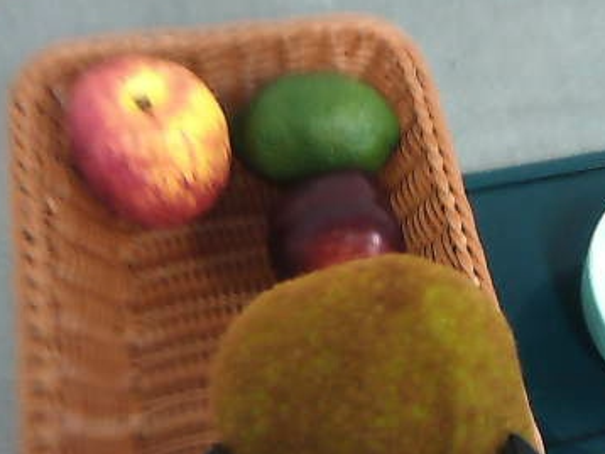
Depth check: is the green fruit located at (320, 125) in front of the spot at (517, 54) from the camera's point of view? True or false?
true
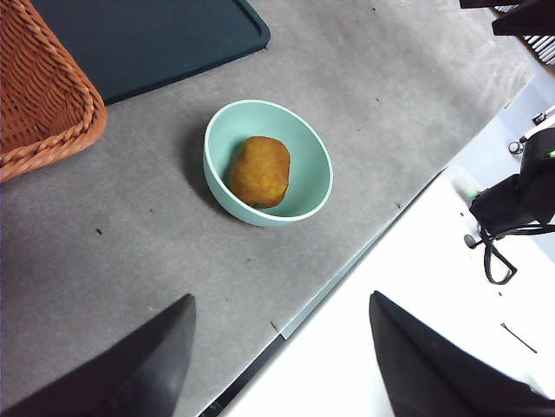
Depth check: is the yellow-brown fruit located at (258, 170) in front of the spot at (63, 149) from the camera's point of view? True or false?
false
